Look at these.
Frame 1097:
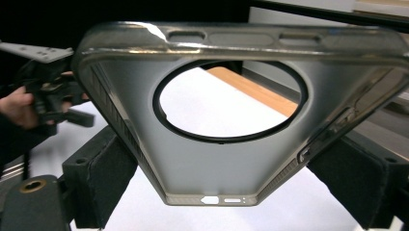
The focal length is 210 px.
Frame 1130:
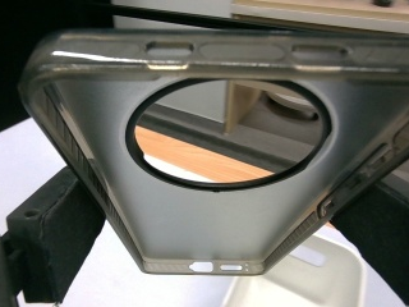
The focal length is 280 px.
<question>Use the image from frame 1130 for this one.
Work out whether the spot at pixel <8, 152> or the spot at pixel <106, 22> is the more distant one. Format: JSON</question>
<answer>{"value": "spot at pixel <106, 22>"}</answer>
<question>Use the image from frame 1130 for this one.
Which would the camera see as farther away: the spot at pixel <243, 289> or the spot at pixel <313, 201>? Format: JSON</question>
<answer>{"value": "spot at pixel <243, 289>"}</answer>
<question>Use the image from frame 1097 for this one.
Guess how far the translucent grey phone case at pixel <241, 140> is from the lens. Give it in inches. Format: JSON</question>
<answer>{"value_in": 3.2}</answer>
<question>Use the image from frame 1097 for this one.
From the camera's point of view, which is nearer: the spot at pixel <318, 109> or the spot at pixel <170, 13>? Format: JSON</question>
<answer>{"value": "spot at pixel <318, 109>"}</answer>
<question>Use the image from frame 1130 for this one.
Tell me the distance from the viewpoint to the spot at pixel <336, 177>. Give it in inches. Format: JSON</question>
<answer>{"value_in": 2.9}</answer>
